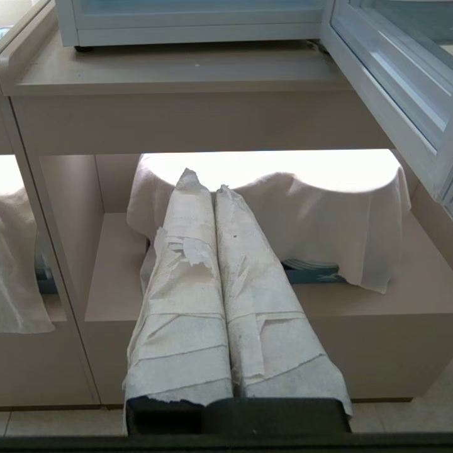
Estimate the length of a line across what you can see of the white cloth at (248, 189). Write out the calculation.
Real size ≈ 53.2 cm
Endpoints: (137, 164), (401, 225)
Apparent size = √((401 − 137)² + (225 − 164)²) = 271 px
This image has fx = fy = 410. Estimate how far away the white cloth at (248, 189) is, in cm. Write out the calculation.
Distance from the camera = focal length × real size ÷ apparent size = 410 × 53.2 ÷ 271 = 80.5 cm
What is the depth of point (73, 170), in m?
0.79
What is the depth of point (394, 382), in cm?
103.7
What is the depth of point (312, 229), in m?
0.78
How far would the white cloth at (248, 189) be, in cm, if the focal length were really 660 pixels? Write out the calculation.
Distance from the camera = focal length × real size ÷ apparent size = 660 × 53.2 ÷ 271 = 129.6 cm
